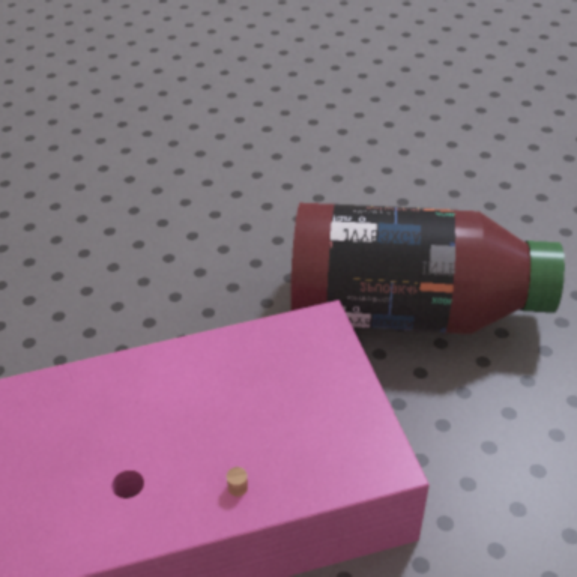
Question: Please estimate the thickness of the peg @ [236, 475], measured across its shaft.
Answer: 7 mm

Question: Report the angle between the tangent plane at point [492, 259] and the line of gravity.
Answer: 46°

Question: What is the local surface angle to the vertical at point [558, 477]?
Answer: 90°

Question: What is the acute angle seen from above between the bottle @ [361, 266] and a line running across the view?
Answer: 6°

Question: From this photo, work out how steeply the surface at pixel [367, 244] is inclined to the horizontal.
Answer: 26°

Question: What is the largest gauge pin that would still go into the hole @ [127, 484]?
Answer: 11 mm

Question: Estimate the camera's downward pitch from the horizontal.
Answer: 45°

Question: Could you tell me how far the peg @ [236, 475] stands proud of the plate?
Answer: 7 mm

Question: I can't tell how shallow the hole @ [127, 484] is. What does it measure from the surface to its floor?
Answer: 15 mm

